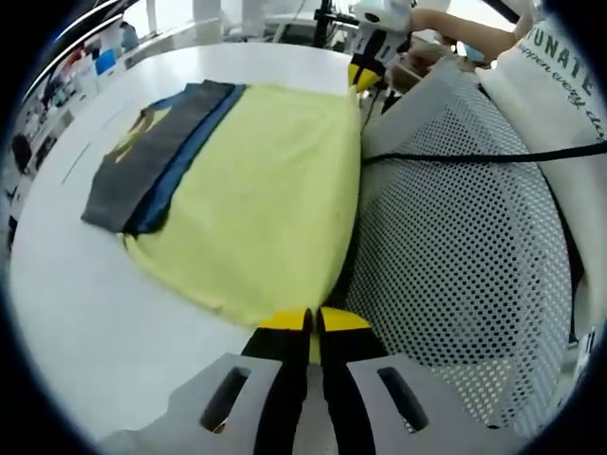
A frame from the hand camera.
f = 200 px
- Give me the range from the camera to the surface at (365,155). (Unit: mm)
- Somewhere near 222 mm.
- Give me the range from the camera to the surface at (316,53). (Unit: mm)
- Somewhere near 436 mm.
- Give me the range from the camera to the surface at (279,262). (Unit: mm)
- Somewhere near 172 mm.
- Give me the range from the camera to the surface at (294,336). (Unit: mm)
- Somewhere near 78 mm.
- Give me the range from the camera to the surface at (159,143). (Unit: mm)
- Somewhere near 216 mm.
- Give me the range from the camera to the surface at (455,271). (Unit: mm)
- Somewhere near 89 mm.
